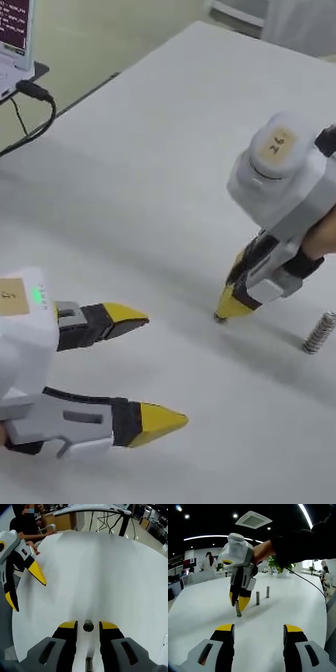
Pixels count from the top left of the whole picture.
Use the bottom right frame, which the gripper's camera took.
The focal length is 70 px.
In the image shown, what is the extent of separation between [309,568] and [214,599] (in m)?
4.680

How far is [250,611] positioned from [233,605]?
6.5 centimetres

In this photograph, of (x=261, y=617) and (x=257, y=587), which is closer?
(x=261, y=617)

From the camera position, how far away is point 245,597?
0.634ft

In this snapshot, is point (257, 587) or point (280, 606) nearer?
point (280, 606)

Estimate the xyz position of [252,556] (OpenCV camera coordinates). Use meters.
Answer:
(-0.001, -0.080, 0.178)

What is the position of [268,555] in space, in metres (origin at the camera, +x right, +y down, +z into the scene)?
(0.047, -0.098, 0.202)

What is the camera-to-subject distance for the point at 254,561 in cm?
18.3

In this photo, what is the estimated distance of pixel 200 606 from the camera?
11.34 inches

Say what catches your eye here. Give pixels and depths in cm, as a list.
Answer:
- upright spring [238, 608]: 21.9 cm

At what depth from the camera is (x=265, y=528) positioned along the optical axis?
3060 millimetres

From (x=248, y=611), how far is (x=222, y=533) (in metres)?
4.512

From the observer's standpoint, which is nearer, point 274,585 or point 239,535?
point 239,535

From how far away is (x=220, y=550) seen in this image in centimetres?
485.4

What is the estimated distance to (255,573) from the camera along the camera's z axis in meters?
0.188

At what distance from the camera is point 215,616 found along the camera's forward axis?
22.6 cm

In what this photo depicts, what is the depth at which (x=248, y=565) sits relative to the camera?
0.180 meters

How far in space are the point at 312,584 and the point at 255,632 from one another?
2.383 ft
